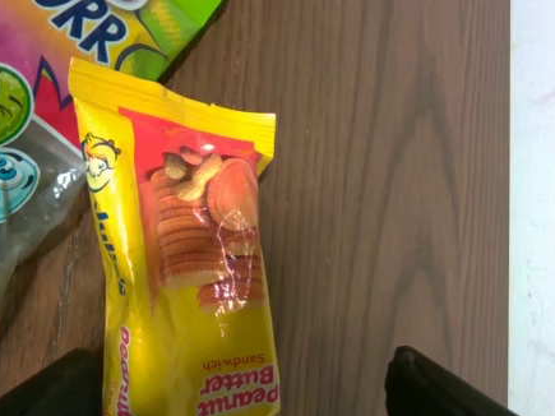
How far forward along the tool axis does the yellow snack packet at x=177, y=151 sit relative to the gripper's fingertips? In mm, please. Approximately 32mm
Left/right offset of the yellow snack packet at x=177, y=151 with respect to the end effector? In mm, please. Left by 15mm
